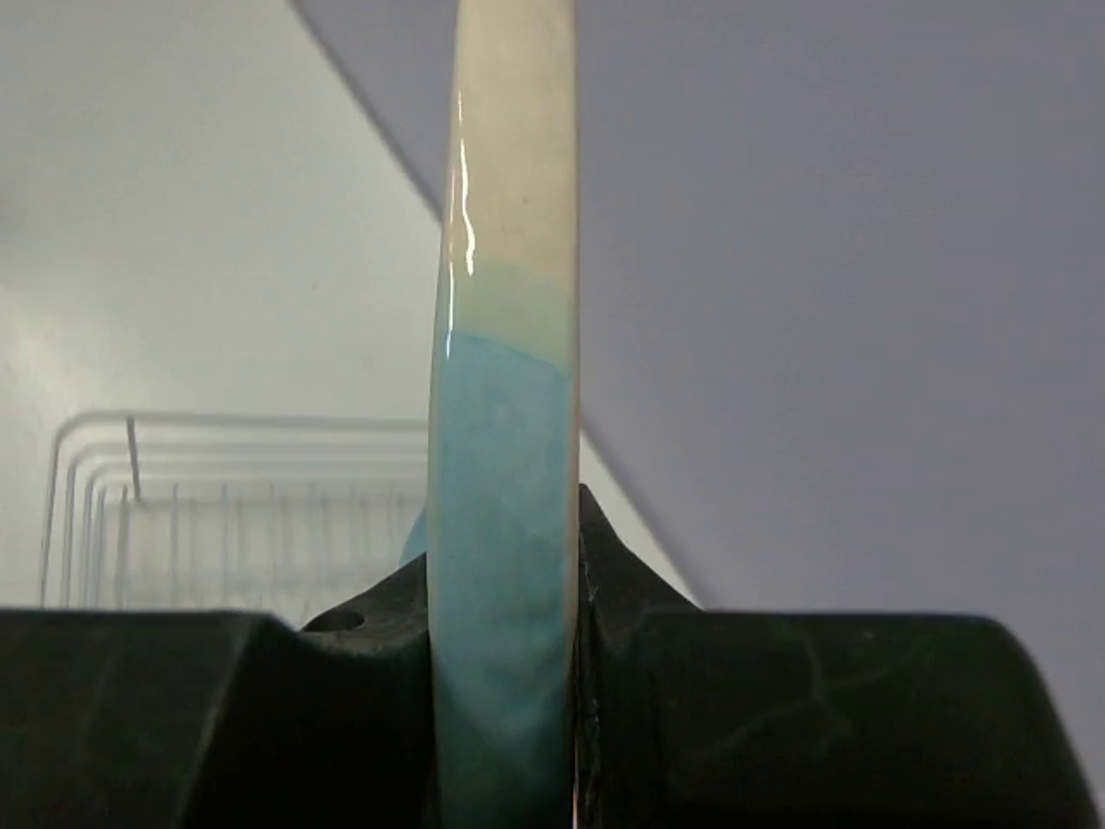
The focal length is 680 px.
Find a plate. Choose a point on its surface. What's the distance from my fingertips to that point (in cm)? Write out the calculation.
Where the fingertips would meet: pixel (542, 495), depth ≈ 14.9 cm
Plate: pixel (505, 434), depth ≈ 7.4 cm
Forward = object depth − fingertip depth = 7.4 − 14.9 = -7.5 cm
Right of the fingertips ≈ -0.1 cm
Down from the fingertips ≈ -1.6 cm
Straight-line distance = √(forward² + right² + down²) = √((-7.5)² + (-0.1)² + (-1.6)²) = 7.7 cm
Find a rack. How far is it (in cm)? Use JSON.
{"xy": [227, 501], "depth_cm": 48.6}
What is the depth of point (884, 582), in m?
0.50
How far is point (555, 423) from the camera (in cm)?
7.5
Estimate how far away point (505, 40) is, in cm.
8.3
